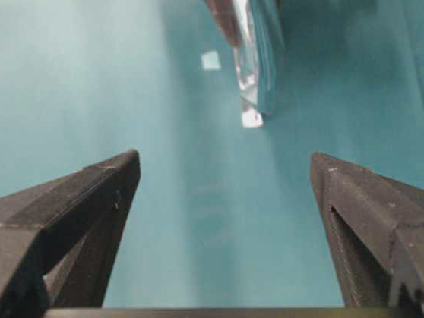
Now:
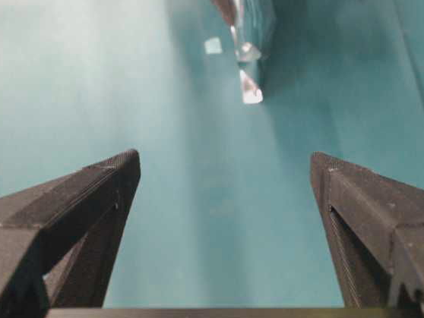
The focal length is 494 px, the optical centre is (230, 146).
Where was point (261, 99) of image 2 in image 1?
[260, 123]
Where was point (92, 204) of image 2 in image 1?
on the gripper
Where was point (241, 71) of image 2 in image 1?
[241, 92]
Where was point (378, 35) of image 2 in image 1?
[387, 54]
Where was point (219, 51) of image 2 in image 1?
[218, 67]
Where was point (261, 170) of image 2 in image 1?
[259, 197]
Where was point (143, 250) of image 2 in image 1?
[133, 277]
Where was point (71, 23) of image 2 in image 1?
[56, 26]
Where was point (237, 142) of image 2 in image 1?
[234, 166]
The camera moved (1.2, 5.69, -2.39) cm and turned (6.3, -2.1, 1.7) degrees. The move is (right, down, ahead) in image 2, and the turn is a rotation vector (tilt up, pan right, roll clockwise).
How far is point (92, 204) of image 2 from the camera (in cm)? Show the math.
Match in image 1: it moves with the camera, so can't triangulate
Estimated depth ~ 11.5 cm
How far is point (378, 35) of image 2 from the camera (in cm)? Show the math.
Match in image 1: (387, 54)
Lens distortion: small
Without the rotation = (387, 54) rotated by (-6.3, 2.1, -1.7) degrees = (403, 104)
Shift in y = 104 - 35 = 69 px
Pixels from centre = 104 - 146 = -42 px
Depth = (focal length * move down - pixels from centre * move ahead) / shift = (494 * 5.69 - (-42) * (-2.39)) / 69 = (2810.86 - 100.38) / 69 = 2710.48 / 69 = 39.3 cm
